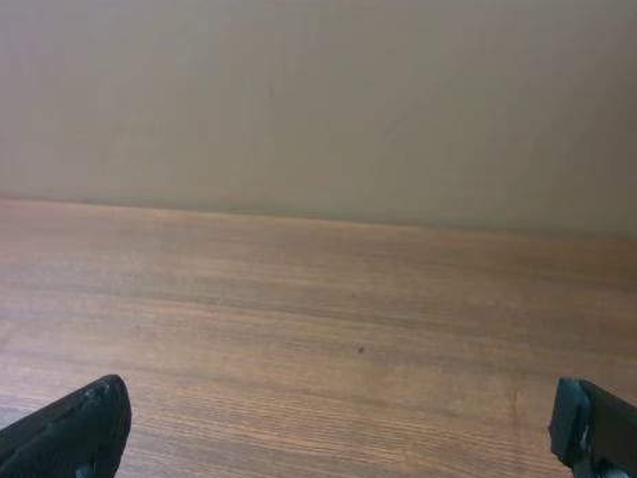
the point at <108, 163> vs the plain wall at <353, 84>, which is further away
=> point at <108, 163>
Is the point at <300, 118> or the point at <50, 151> the nearer one?
=> point at <300, 118>
Work out whether the point at <453, 427> or the point at <293, 108> is the more distant one.
=> point at <293, 108>
Distance from the point at <293, 108> to the point at <145, 430>? Measure in mm.
=> 426
Depth estimate for the point at <145, 430>, please. Measure in mm.
=> 324
Compute the depth of the point at <521, 299> in camera coordinates. Measure in mm.
=> 451
